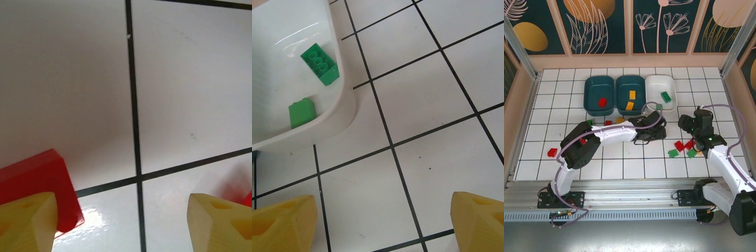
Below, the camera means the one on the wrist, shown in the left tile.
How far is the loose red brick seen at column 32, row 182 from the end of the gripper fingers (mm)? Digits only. 36
